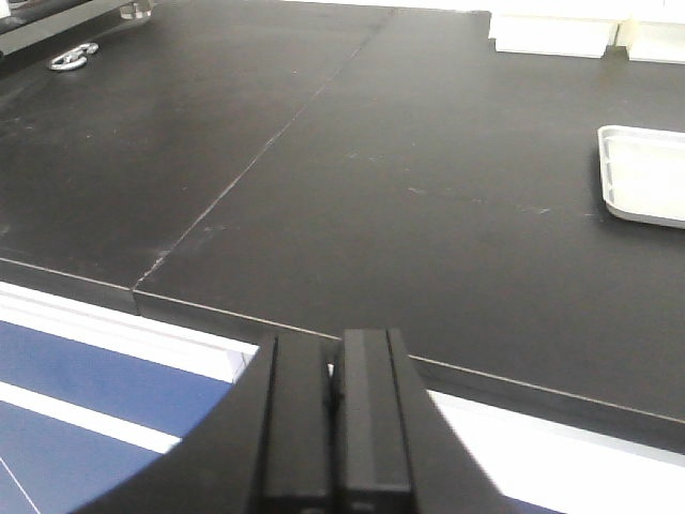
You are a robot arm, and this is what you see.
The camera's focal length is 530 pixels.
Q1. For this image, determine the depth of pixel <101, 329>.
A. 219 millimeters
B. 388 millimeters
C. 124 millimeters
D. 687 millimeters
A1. B.

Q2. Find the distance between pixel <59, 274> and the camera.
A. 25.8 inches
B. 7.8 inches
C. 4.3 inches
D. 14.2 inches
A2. D.

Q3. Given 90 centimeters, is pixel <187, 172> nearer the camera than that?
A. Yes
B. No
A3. A.

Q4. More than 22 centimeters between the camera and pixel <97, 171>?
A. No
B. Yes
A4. B.

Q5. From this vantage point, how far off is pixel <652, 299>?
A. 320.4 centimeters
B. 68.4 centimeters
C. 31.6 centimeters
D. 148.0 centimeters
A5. C.

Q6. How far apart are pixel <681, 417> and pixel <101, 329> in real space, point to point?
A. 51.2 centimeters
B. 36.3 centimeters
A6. B.

